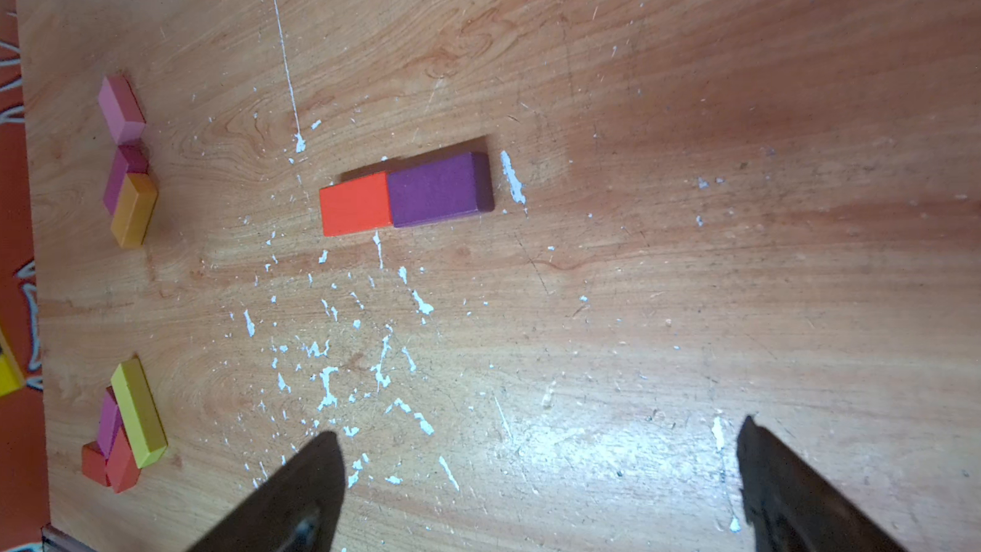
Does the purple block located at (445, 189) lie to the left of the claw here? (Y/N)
Y
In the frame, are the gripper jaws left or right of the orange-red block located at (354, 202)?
right
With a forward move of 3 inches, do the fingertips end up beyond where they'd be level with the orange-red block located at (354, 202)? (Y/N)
N
